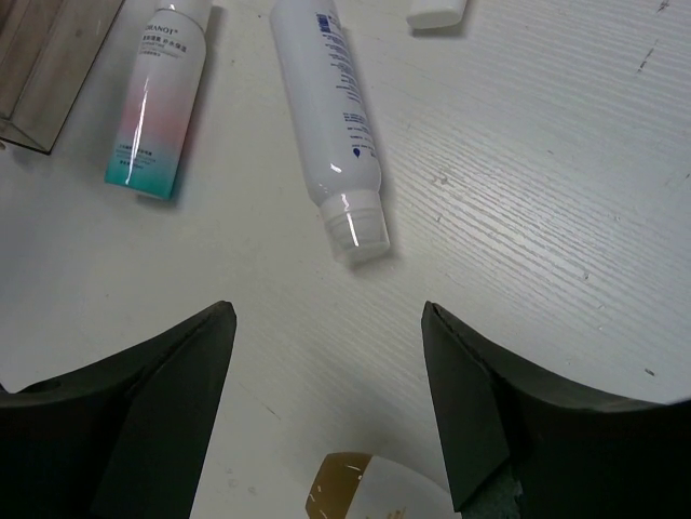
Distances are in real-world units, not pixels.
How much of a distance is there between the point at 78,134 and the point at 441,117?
1.053ft

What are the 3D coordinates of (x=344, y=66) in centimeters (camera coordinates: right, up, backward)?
(-0.1, 11.5, -24.3)

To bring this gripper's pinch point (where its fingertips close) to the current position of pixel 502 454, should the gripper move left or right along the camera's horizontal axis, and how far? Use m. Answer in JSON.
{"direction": "right", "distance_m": 0.035}

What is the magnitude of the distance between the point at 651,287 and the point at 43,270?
44.8cm

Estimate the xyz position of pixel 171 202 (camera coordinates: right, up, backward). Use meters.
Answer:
(-0.133, 0.048, -0.321)

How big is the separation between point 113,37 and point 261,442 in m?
0.36

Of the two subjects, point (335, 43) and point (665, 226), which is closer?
point (665, 226)

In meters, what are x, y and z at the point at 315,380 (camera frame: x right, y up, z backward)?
(-0.018, -0.070, -0.261)

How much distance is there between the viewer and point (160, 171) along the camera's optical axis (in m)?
0.30

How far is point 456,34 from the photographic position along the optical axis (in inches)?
9.86

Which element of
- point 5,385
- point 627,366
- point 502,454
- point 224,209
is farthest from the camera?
point 5,385

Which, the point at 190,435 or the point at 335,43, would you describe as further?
the point at 335,43

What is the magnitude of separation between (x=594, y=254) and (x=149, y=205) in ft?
1.00

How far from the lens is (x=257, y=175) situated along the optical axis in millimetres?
294

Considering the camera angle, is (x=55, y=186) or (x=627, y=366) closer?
(x=627, y=366)

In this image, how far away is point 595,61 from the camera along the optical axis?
220mm

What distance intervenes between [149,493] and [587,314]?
204mm

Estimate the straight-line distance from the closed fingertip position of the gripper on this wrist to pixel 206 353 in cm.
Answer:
4.4

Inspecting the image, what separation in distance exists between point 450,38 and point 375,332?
18.1cm

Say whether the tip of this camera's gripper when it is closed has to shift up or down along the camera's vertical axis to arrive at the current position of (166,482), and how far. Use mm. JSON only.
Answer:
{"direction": "down", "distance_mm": 33}

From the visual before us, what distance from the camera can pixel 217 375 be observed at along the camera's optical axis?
133 millimetres

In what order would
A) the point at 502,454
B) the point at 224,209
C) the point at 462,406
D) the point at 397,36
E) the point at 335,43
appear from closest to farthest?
1. the point at 502,454
2. the point at 462,406
3. the point at 335,43
4. the point at 397,36
5. the point at 224,209

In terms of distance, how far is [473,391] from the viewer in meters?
0.09

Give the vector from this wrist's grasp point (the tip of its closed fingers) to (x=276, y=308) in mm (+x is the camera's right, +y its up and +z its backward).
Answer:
(-39, -11, -127)

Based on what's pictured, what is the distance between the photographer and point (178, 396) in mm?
103

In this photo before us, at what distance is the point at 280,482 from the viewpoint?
262 mm

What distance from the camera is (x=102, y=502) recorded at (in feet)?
0.24
